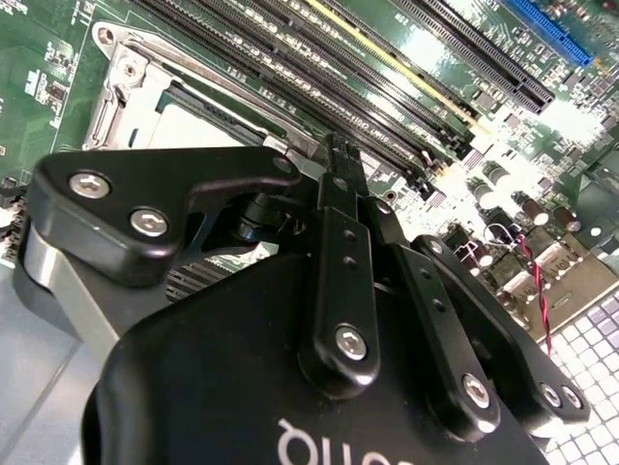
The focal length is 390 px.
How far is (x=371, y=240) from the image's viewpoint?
0.116m

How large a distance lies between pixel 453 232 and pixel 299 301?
0.125m

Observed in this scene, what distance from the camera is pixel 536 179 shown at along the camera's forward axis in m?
0.168

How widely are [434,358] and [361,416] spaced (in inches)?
0.82

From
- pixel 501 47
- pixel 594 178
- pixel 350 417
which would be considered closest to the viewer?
pixel 350 417

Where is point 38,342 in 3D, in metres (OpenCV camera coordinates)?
(-0.118, 0.049, 0.167)

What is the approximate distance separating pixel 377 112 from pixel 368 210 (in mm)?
46

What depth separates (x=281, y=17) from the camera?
0.434 ft

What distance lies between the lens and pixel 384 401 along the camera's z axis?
70 mm

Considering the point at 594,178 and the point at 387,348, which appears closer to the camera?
the point at 387,348

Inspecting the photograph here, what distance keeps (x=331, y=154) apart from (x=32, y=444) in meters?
0.155

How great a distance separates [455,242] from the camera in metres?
0.179

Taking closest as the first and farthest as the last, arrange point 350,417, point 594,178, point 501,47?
point 350,417 < point 501,47 < point 594,178

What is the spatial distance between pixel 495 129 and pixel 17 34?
0.185m

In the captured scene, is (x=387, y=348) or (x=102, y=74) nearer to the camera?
(x=387, y=348)

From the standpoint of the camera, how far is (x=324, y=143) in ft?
0.497

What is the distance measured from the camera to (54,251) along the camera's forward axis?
0.073 metres

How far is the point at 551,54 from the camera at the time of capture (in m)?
0.141

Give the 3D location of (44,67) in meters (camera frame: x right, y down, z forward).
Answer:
(-0.100, -0.062, 0.144)

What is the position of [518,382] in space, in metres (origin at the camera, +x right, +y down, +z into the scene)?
(0.051, 0.036, 0.091)

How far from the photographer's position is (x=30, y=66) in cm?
14.4

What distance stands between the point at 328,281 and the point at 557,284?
5.76 inches

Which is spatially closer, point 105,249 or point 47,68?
point 105,249
